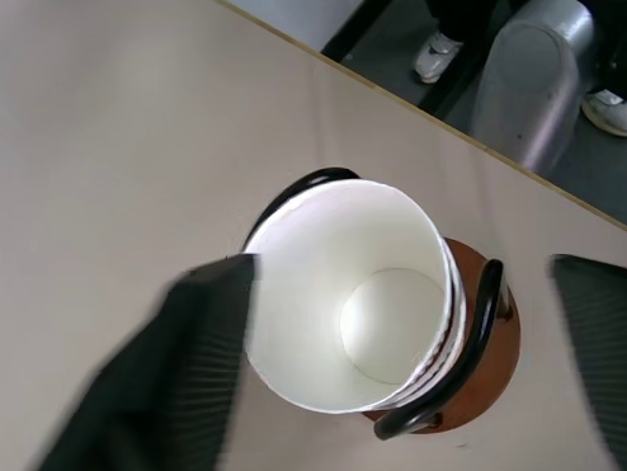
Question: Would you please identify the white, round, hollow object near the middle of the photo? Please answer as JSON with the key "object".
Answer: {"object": "paper cup"}

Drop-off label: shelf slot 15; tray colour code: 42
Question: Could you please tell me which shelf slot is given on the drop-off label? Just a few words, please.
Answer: Shelf slot 15

Question: At what distance from the camera does the spot at pixel (x=488, y=326) appear?
Answer: 154 millimetres.

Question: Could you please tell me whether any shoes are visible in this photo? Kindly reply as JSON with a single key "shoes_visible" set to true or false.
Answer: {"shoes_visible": true}

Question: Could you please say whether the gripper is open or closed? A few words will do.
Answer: It is open.

